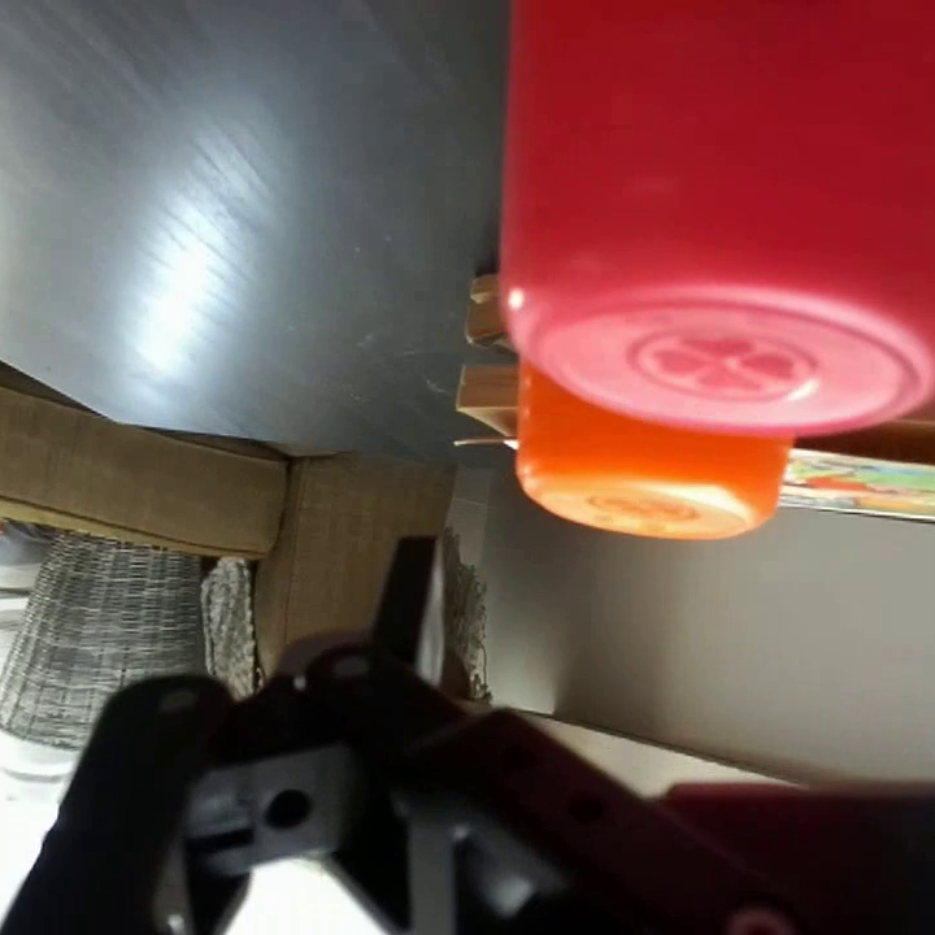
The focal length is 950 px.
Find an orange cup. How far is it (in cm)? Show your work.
Pixel: (638, 478)
Opposite edges: (518, 432), (775, 508)
Size in pixels = sqrt((775 - 518)**2 + (508 - 432)**2) = 268 px
True size ~ 5.6 cm
Distance = focal length * true size / size in pixels = 950 * 5.6 / 268 = 19.9 cm
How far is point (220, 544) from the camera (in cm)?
122.4
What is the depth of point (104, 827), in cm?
8.7
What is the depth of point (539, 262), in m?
0.121
